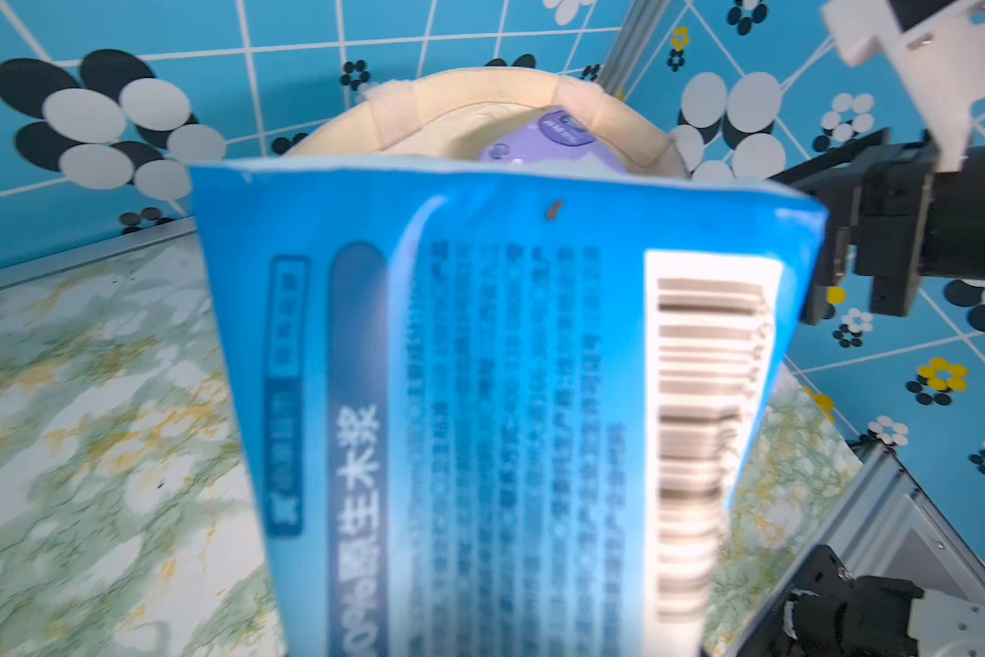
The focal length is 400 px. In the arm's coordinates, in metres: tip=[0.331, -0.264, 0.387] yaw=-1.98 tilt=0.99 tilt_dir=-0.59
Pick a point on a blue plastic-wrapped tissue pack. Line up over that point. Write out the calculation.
Blue plastic-wrapped tissue pack: pixel (503, 342)
Going straight down, the gripper lands at: (393, 549)
Offset right in the picture ≈ -0.015 m (measured parallel to the ground, though from here the point appears right of the landing spot)
Offset up in the picture ≈ 0.021 m
Picture right, in the arm's axes = (cos(yaw), sin(yaw)) = (cos(-1.98), sin(-1.98)) = (-0.398, -0.917)
Picture up, in the arm's axes = (-sin(yaw), cos(yaw)) = (0.917, -0.398)
Move = offset right × picture right + offset up × picture up = -0.015 × (-0.398, -0.917) + 0.021 × (0.917, -0.398) = (0.025, 0.005) m
Target = tip + move = (0.331, -0.264) + (0.025, 0.005) = (0.356, -0.259) m
Distance to move = √(0.025² + 0.005²) = 0.025 m
Already lined up (within 0.02 m)? 0.025 ≥ 0.02, so no
